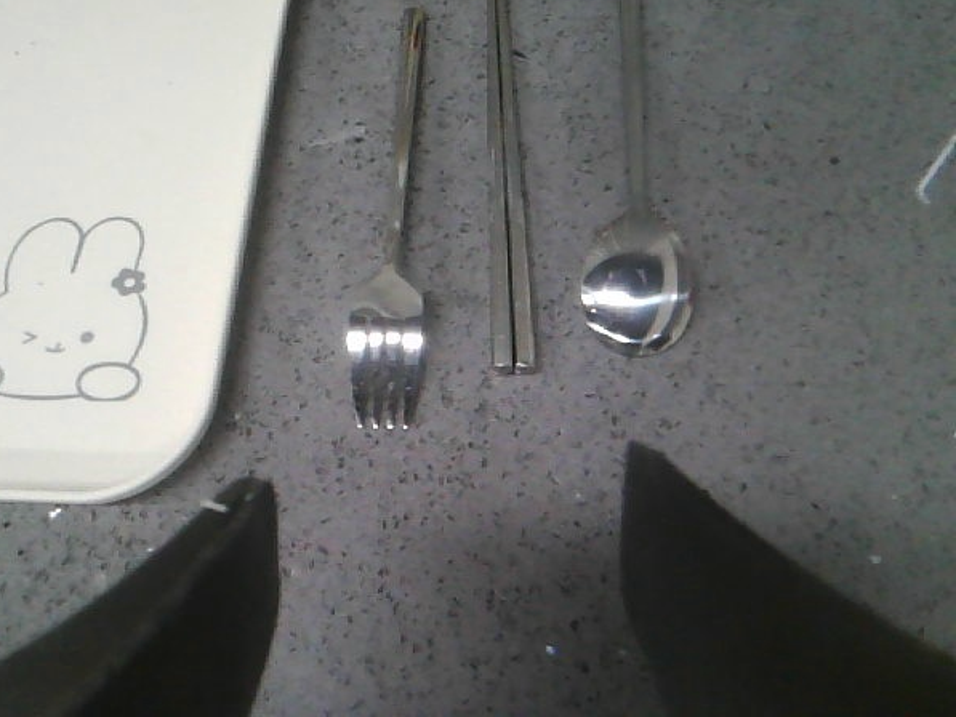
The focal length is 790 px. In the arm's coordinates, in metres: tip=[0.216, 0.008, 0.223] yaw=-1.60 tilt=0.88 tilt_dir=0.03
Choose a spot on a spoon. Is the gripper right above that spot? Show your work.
Spoon: pixel (638, 284)
Spot straight below the gripper: (489, 639)
Error right in the image ≈ 0.055 m
Error up in the image ≈ 0.111 m
Image right, in the arm's axes = (cos(yaw), sin(yaw)) = (cos(-1.60), sin(-1.60)) = (-0.029, -1.000)
Image up, in the arm's axes = (-sin(yaw), cos(yaw)) = (1.000, -0.029)
Move = error right × image right + error up × image up = 0.055 × (-0.029, -1.000) + 0.111 × (1.000, -0.029) = (0.109, -0.058) m
Goal = tip + move = (0.216, 0.008) + (0.109, -0.058) = (0.325, -0.050) m
Distance to move = √(0.109² + (-0.058)²) = 0.123 m
Lined up (within 0.02 m)? 0.123 ≥ 0.02, so no
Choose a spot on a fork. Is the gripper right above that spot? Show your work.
Fork: pixel (385, 340)
Spot straight below the gripper: (489, 639)
Error right in the image ≈ -0.031 m
Error up in the image ≈ 0.091 m
Image right, in the arm's axes = (cos(yaw), sin(yaw)) = (cos(-1.60), sin(-1.60)) = (-0.029, -1.000)
Image up, in the arm's axes = (-sin(yaw), cos(yaw)) = (1.000, -0.029)
Move = error right × image right + error up × image up = -0.031 × (-0.029, -1.000) + 0.091 × (1.000, -0.029) = (0.092, 0.028) m
Goal = tip + move = (0.216, 0.008) + (0.092, 0.028) = (0.308, 0.036) m
Distance to move = √(0.092² + 0.028²) = 0.096 m
Lined up (within 0.02 m)? 0.096 ≥ 0.02, so no
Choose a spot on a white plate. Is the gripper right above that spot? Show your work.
White plate: pixel (103, 76)
Spot straight below the gripper: (489, 639)
Error right in the image ≈ -0.147 m
Error up in the image ≈ 0.215 m
Image right, in the arm's axes = (cos(yaw), sin(yaw)) = (cos(-1.60), sin(-1.60)) = (-0.029, -1.000)
Image up, in the arm's axes = (-sin(yaw), cos(yaw)) = (1.000, -0.029)
Move = error right × image right + error up × image up = -0.147 × (-0.029, -1.000) + 0.215 × (1.000, -0.029) = (0.219, 0.141) m
Goal = tip + move = (0.216, 0.008) + (0.219, 0.141) = (0.435, 0.149) m
Distance to move = √(0.219² + 0.141²) = 0.260 m
Lined up (within 0.02 m)? 0.260 ≥ 0.02, so no
